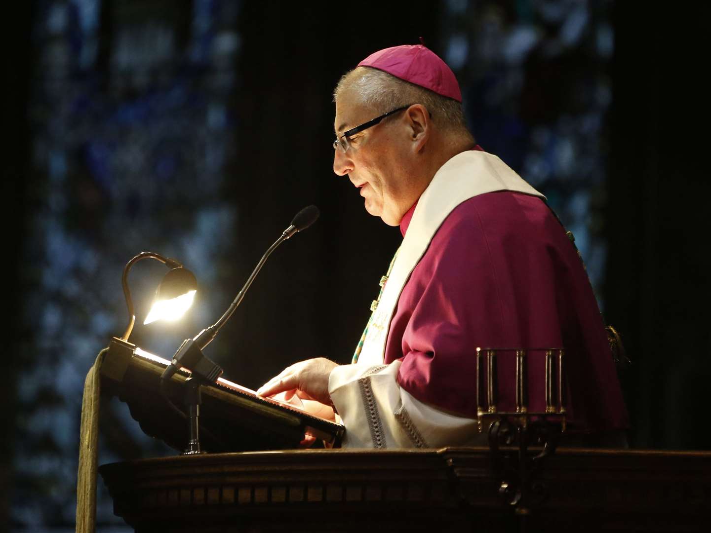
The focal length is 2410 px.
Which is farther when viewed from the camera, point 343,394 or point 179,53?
point 179,53

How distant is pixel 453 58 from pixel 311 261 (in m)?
1.51

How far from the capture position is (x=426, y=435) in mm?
5843

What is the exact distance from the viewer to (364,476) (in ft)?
15.4

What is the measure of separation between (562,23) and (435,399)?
7.86 meters

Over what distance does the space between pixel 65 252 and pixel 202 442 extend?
811cm

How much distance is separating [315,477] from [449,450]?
330mm

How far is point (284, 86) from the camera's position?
13.5m

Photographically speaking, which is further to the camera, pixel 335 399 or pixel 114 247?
pixel 114 247

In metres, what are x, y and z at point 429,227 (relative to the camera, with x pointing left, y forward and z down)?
(-0.22, 6.99, -0.11)

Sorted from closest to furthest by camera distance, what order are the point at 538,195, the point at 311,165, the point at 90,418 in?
the point at 90,418, the point at 538,195, the point at 311,165

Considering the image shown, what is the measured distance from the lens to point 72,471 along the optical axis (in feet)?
43.6

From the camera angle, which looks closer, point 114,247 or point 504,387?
point 504,387

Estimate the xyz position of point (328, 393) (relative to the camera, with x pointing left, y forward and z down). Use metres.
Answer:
(0.07, 6.33, 0.33)

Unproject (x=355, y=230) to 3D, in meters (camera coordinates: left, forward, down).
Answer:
(0.00, 13.07, -0.20)

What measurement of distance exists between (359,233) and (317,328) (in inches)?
24.7

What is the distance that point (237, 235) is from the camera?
13.3m

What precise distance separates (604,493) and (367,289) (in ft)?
27.3

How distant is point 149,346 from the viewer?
1341 cm

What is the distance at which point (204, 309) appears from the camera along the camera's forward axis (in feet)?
43.3

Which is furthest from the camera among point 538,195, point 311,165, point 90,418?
point 311,165

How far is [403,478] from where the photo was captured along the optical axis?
15.3ft

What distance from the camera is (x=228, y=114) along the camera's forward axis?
13.9m
